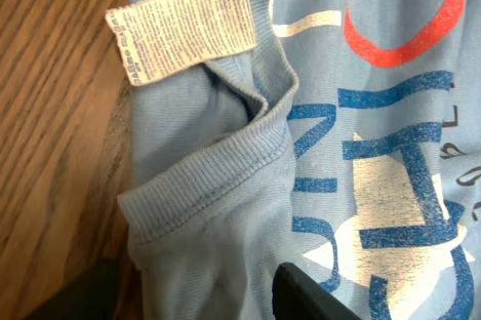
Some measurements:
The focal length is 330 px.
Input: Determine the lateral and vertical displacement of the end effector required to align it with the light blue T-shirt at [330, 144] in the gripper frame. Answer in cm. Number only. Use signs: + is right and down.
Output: 5.1, -2.2
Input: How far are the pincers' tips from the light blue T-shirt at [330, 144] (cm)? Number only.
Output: 7.0
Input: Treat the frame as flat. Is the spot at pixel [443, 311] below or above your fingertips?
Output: below
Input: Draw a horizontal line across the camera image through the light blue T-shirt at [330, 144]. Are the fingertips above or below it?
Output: below
